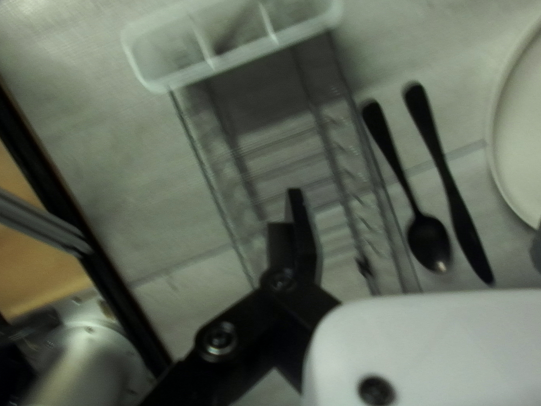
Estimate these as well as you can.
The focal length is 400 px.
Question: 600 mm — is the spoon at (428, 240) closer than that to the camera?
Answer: yes

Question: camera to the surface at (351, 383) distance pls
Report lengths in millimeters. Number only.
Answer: 70

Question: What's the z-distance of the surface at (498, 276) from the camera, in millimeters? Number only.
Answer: 466

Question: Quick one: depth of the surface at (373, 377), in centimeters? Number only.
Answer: 7.1

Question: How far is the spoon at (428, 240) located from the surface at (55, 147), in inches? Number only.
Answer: 15.9

